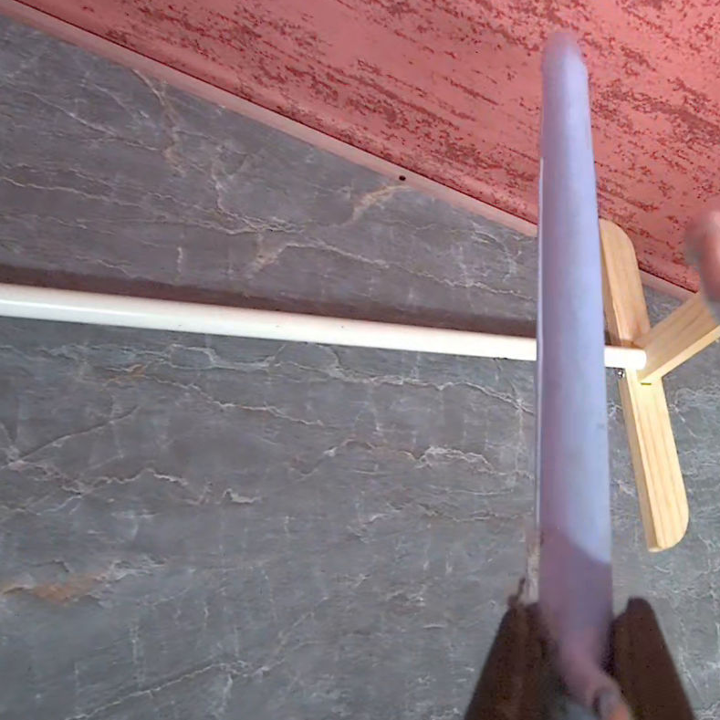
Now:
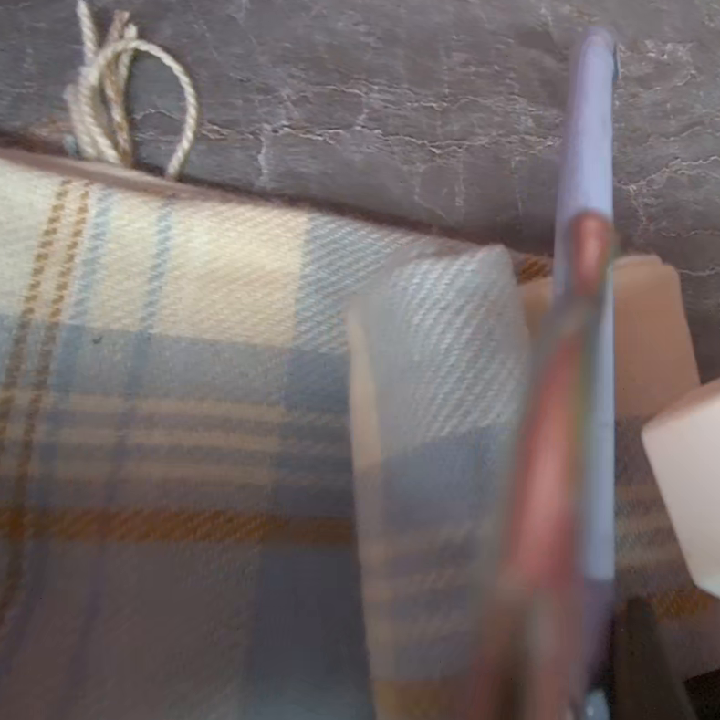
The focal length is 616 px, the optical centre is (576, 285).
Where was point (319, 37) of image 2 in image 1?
out of view
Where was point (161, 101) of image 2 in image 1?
out of view
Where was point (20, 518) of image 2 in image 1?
out of view
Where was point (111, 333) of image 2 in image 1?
out of view
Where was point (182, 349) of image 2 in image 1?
out of view
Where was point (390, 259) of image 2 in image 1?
out of view
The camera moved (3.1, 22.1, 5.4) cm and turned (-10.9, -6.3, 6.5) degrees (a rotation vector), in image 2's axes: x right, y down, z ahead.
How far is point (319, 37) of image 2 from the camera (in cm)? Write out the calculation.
In image 1: out of view, so can't triangulate
Depth by eye ≈ 24.4 cm
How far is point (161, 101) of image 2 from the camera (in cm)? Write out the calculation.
In image 1: out of view, so can't triangulate
Depth by eye ≈ 21.4 cm
